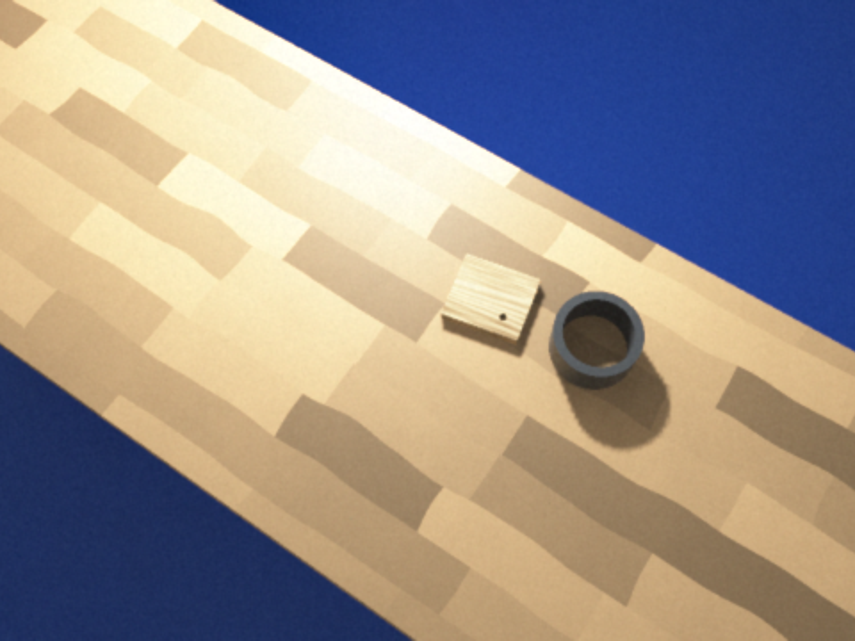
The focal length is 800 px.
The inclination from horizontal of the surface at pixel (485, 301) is 0 degrees.
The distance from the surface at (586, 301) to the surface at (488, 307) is 10.8 cm.
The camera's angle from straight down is 21 degrees.
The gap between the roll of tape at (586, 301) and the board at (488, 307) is 3.1 cm.
